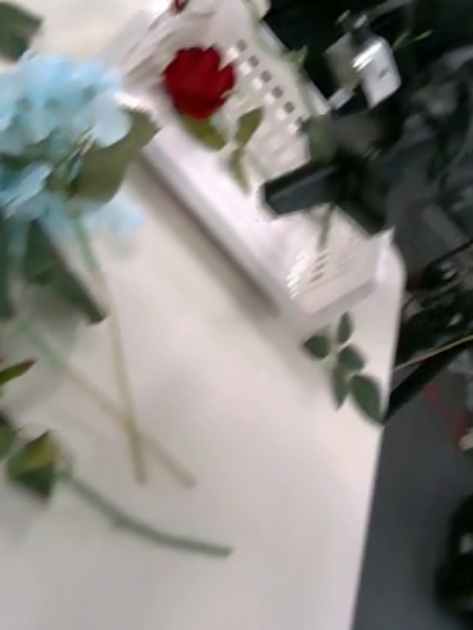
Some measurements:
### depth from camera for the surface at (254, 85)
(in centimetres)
83.4 centimetres

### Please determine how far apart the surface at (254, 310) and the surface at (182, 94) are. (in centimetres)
25.9 centimetres

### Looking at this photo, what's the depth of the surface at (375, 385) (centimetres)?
80.6 centimetres

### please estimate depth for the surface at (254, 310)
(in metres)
0.694 metres

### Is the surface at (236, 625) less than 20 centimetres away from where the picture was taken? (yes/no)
no

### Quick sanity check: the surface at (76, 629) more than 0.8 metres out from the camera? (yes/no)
no

